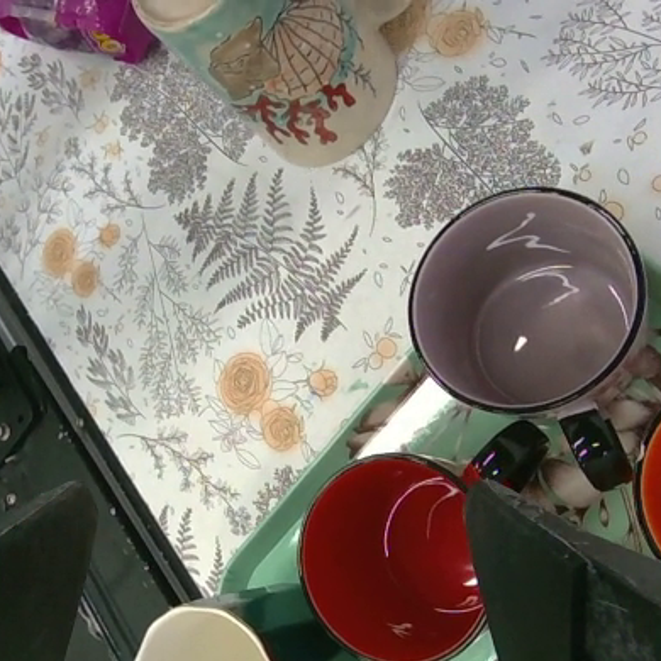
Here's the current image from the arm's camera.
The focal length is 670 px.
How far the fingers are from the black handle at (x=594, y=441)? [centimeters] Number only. 15.5
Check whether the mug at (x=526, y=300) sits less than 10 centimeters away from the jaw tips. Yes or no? No.
